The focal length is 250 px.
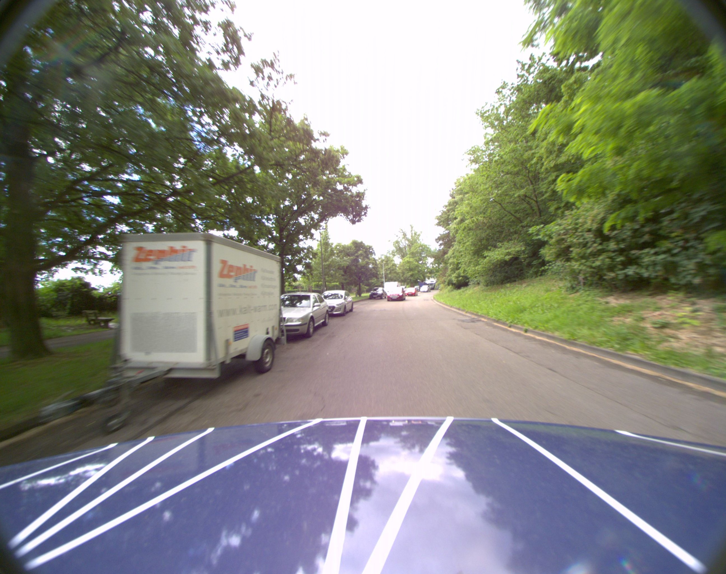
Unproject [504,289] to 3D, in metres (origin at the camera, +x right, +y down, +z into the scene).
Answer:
(9.18, -0.05, 16.66)

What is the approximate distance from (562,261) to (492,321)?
129 inches

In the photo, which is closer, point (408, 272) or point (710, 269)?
point (710, 269)

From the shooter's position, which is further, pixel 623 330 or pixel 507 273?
pixel 507 273

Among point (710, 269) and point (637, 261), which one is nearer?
point (710, 269)

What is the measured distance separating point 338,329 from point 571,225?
29.3 feet

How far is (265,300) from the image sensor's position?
539cm

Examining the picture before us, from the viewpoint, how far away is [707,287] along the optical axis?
5722 mm

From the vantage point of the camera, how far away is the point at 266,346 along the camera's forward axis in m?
5.05

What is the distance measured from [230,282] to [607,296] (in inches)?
423

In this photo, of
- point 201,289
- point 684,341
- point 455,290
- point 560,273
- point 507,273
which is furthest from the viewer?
point 455,290

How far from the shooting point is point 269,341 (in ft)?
18.2

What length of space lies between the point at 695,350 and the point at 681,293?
2.77 metres

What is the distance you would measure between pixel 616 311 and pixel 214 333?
971 cm

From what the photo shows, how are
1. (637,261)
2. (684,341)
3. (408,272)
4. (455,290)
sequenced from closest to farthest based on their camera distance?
(684,341)
(637,261)
(455,290)
(408,272)

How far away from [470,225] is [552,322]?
474 inches

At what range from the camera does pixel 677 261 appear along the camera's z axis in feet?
20.7

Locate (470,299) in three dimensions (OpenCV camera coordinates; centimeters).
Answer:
(774, 71, 1864)

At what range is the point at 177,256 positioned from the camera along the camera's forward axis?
356cm

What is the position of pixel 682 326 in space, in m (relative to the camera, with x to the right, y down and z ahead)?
(6.45, 0.73, 5.17)

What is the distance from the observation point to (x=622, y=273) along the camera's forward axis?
704 cm

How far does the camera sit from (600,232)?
717cm

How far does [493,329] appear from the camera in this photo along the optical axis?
954 centimetres
